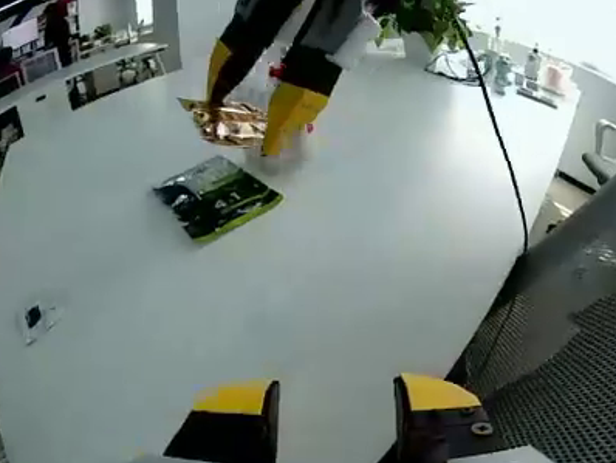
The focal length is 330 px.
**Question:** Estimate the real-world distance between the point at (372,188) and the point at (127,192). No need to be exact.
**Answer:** roughly 0.33 m

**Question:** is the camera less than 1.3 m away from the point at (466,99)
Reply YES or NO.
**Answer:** YES

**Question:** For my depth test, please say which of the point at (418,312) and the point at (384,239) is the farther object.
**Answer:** The point at (384,239) sits farther back.

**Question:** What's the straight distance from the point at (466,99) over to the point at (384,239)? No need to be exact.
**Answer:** My estimate is 0.63 m.

